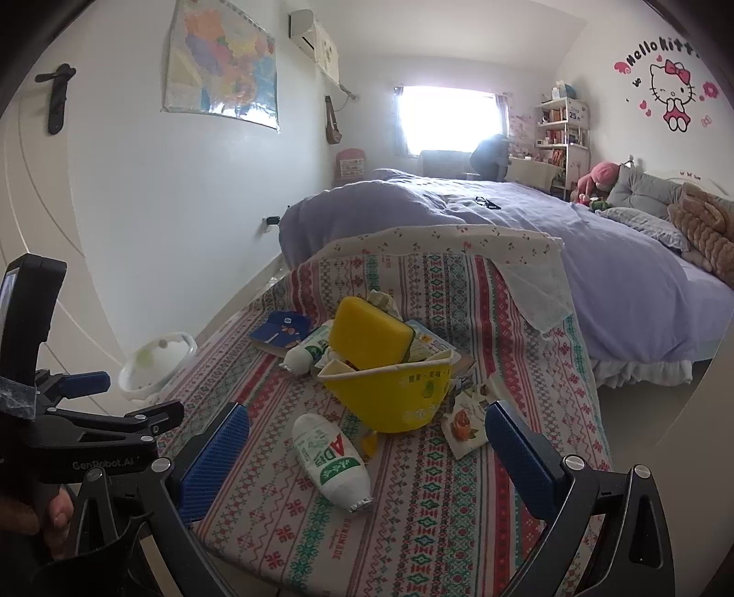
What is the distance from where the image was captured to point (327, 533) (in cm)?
19.0

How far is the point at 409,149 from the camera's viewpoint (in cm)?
275.8

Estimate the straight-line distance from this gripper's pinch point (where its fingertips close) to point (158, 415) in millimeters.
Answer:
131

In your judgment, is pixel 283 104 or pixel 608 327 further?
pixel 283 104

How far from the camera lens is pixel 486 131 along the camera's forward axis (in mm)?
2523

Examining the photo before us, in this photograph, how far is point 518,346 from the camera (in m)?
0.36

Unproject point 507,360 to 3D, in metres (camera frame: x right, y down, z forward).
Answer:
(0.194, 0.052, 0.362)

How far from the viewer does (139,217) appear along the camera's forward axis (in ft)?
1.92

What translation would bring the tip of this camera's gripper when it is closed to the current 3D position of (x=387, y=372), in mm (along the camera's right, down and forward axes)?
(15, 5, 110)

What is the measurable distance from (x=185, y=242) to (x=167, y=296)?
20.7 cm

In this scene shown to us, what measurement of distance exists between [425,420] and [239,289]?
1177 mm

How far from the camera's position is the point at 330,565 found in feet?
0.54

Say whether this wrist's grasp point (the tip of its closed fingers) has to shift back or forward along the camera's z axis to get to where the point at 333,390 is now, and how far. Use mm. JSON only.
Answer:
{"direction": "forward", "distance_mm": 127}

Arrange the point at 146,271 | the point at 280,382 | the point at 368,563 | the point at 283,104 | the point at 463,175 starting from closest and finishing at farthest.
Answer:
the point at 368,563
the point at 280,382
the point at 146,271
the point at 283,104
the point at 463,175

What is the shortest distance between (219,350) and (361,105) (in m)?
3.29

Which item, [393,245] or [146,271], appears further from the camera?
[146,271]

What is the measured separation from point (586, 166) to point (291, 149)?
2.78 m

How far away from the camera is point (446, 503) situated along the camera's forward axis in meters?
0.21

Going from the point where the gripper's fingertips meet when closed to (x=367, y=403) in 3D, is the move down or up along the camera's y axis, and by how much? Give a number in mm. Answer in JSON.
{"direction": "down", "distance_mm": 36}

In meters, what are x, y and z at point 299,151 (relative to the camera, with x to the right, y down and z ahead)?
(-0.522, -1.287, 1.799)

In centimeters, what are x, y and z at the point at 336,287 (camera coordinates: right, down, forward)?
(-5.1, -5.6, 43.8)

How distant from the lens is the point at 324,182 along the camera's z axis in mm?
2517

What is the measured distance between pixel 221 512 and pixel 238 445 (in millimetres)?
185

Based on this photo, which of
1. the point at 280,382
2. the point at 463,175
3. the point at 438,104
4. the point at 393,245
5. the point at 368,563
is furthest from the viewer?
the point at 438,104

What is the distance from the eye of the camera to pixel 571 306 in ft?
1.20

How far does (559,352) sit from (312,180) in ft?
7.71
